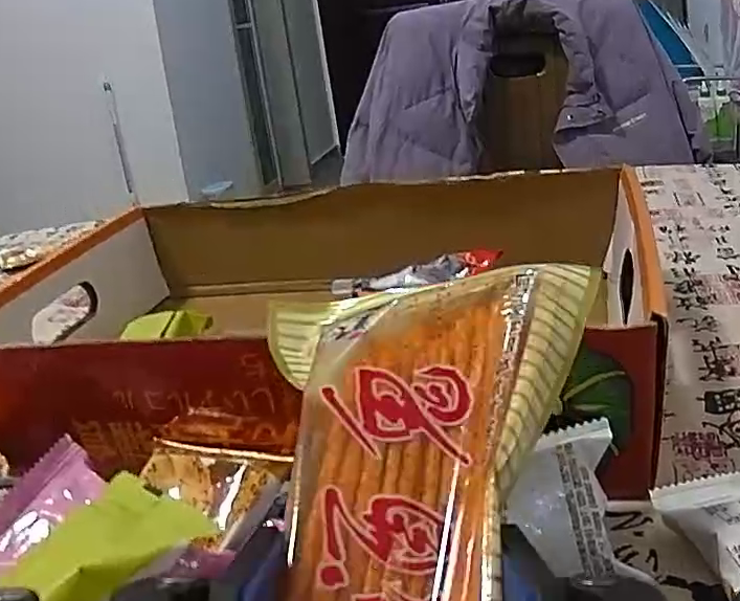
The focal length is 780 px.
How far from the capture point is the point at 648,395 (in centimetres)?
24.2

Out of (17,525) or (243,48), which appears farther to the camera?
(243,48)

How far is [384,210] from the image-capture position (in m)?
0.476

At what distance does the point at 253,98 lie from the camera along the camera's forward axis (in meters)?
3.727

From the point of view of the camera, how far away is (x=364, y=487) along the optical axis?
133 mm

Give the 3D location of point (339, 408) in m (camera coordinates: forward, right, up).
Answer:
(0.142, -0.006, -0.020)

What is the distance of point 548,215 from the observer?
449 millimetres

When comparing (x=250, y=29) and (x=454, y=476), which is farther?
(x=250, y=29)

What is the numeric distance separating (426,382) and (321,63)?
4857 mm

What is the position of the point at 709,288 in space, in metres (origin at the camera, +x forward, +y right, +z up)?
(0.425, 0.197, 0.009)

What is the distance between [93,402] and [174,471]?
0.176ft

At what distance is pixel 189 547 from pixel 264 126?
3.785 m

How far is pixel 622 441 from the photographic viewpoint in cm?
25.0

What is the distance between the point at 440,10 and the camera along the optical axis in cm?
126.4

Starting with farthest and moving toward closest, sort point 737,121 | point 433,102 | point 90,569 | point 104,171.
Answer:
1. point 104,171
2. point 737,121
3. point 433,102
4. point 90,569

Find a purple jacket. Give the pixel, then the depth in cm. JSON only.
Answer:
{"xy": [427, 86], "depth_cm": 125.4}

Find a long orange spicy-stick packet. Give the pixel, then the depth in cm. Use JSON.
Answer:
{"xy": [416, 494], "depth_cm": 13.1}

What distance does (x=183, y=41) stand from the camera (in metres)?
2.940

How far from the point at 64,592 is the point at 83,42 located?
295.8cm
